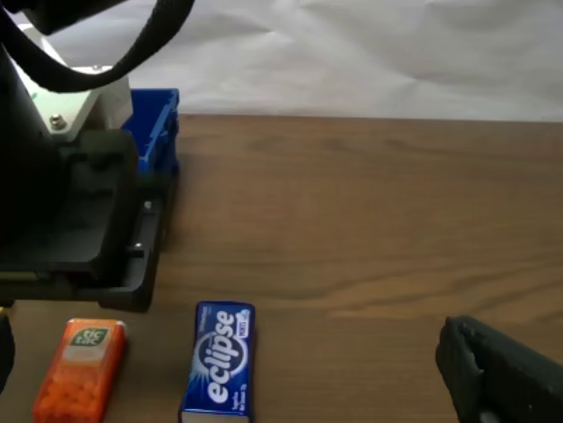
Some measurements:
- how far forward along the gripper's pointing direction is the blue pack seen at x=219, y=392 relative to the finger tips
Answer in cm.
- 8.1 centimeters
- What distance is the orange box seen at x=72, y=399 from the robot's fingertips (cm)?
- 19.3 centimeters
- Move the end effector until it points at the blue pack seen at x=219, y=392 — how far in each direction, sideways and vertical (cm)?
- 0.7 centimeters left; 13.7 centimeters down
